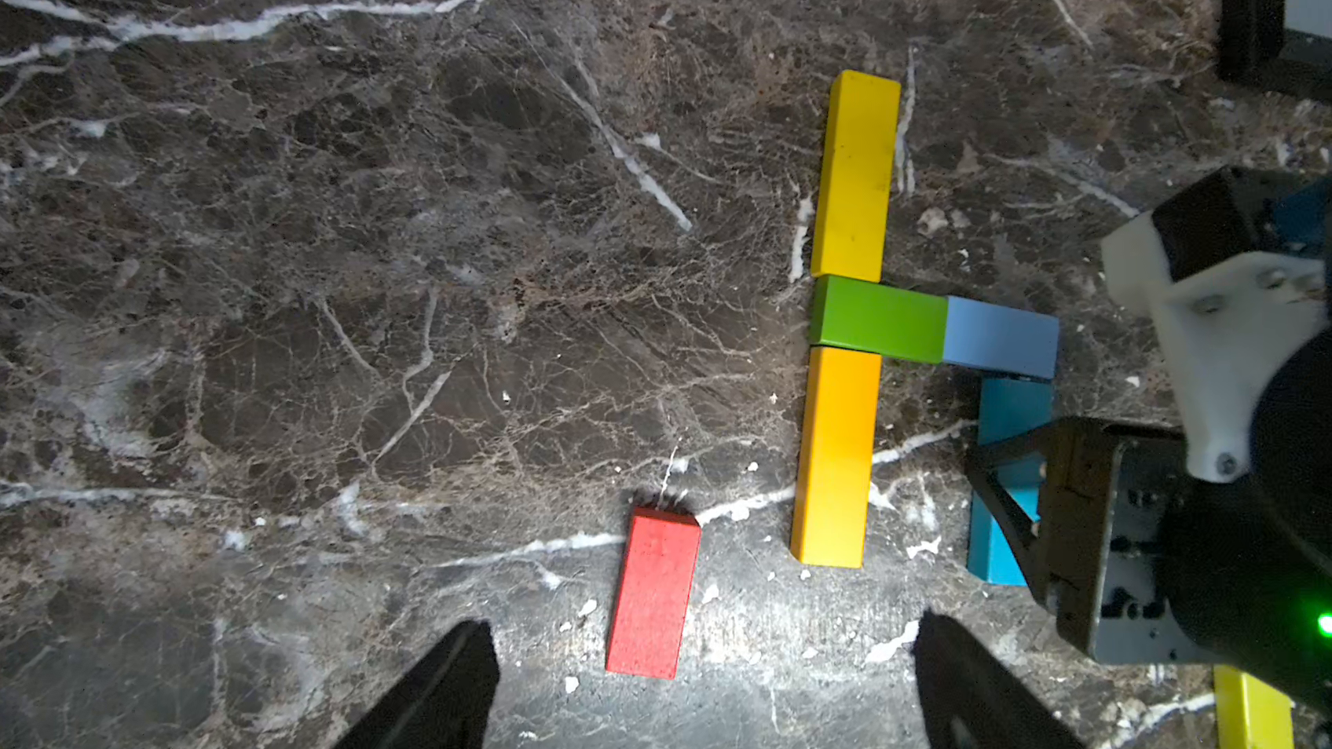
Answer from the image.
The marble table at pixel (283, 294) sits 0.218 meters from the camera.
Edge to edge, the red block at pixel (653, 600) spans 0.031 meters.
